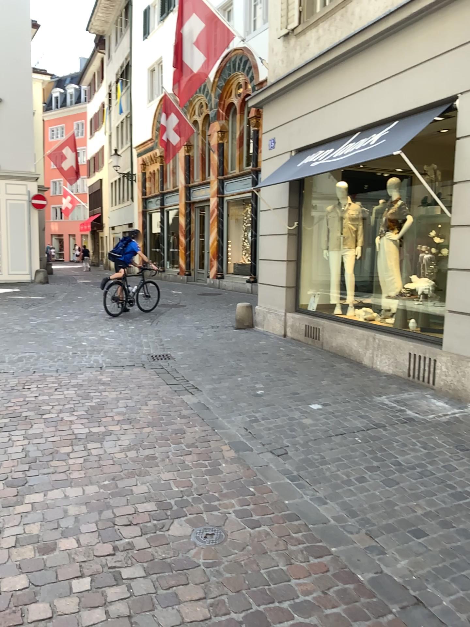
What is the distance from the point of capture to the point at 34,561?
2410 millimetres

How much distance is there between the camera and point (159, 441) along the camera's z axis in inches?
155

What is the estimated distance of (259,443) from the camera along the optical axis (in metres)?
3.97

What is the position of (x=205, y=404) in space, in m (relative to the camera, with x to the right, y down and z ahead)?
(-0.28, 0.86, 4.88)

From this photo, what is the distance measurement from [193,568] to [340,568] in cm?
69

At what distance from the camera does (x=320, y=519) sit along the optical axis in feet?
9.56

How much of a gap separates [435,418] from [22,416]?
11.3ft

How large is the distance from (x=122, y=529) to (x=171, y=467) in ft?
2.64

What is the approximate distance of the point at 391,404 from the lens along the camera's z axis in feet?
15.7

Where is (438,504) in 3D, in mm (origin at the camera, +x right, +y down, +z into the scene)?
(1188, 1133, 3078)

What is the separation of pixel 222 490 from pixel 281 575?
866 millimetres

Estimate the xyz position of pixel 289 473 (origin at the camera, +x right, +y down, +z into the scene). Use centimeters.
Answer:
(35, 107, 348)

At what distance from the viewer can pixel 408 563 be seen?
8.30ft

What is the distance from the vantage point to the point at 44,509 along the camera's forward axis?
2867 mm

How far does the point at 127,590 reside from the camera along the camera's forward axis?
7.31 ft

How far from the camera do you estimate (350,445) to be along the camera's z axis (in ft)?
12.8
